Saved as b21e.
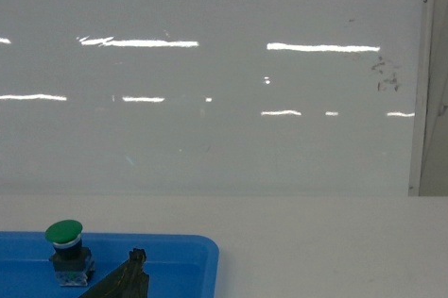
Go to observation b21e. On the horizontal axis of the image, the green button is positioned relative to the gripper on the left.
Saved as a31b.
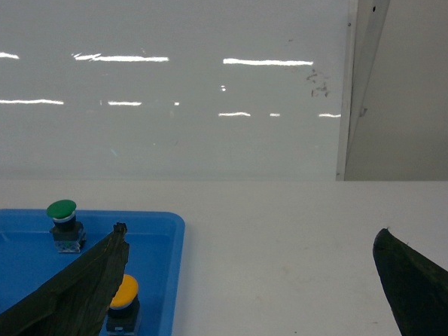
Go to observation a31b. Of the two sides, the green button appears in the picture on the left.
